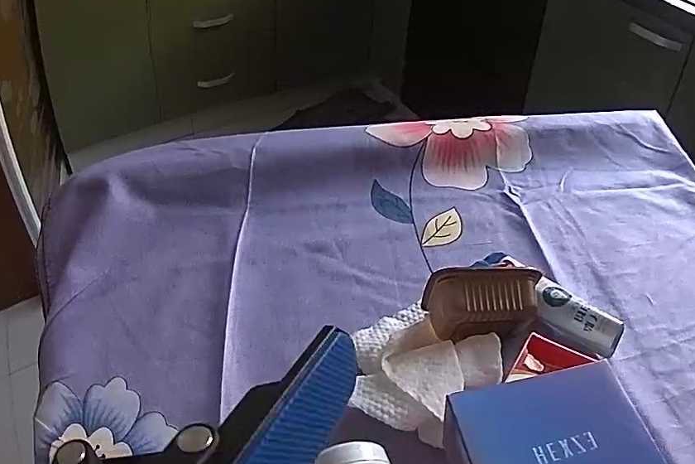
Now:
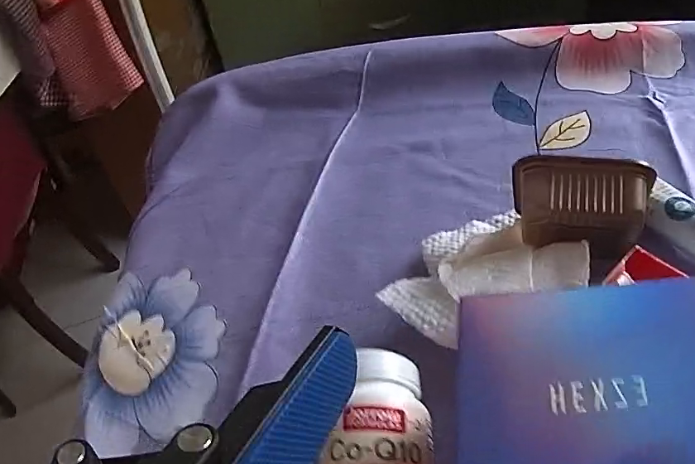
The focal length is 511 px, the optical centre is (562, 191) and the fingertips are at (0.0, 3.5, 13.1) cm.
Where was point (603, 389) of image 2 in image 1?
[567, 444]
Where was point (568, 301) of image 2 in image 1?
[521, 389]
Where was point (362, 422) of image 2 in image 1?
out of view
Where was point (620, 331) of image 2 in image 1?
[565, 405]
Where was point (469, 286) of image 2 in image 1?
[412, 378]
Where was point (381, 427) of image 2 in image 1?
out of view
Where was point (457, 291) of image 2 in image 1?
[404, 384]
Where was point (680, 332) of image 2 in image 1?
[603, 400]
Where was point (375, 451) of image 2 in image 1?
out of view
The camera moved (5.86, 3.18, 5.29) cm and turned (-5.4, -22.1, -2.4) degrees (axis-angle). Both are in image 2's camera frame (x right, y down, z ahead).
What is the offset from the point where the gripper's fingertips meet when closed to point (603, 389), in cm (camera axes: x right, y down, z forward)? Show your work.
In image 1: (567, 444)
Lens distortion: significant, but it mostly cancels in the depth
Without the rotation = (567, 444) rotated by (5.4, 22.1, 2.4) degrees = (760, 407)
Parallax in x = 760 - 603 = 157 px
Pixels from centre = 760 - 562 = 198 px
Depth = (focal length · move right - pixels from centre · move ahead) / parallax = (511 · 5.86 - 198 · 5.29) / 157 = (2994.46 - 1047.42) / 157 = 1947.04 / 157 = 12.4 cm
Right of the camera ≈ 1.1 cm
Down from the camera ≈ 5.1 cm
From the fingertips = (right, down, depth) - fingertips = (1.1, 5.1, 12.4) - (0.0, 3.5, 13.1) = (1.1, 1.6, -0.7) cm
Between the fingers? maybe
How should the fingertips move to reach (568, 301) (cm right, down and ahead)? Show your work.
In image 1: (521, 389)
Lens distortion: small
Without the rotation = (521, 389) rotated by (5.4, 22.1, 2.4) degrees = (714, 344)
Parallax in x = 714 - 568 = 146 px
Pixels from centre = 714 - 562 = 152 px
Depth = (focal length · move right - pixels from centre · move ahead) / parallax = (511 · 5.86 - 152 · 5.29) / 146 = (2994.46 - 804.08) / 146 = 2190.38 / 146 = 15.0 cm
Right of the camera = (x - centre x) · depth / focal length = (568 - 562) · 15.0 / 511 = 0.2 cm
Down from the camera = (y - centre y) · depth / focal length = (301 - 191) · 15.0 / 511 = 3.2 cm
From the fingertips = (right, down, depth) - fingertips = (0.2, 3.2, 15.0) - (0.0, 3.5, 13.1) = (0.2, -0.3, 1.9) cm
Between the fingers? no
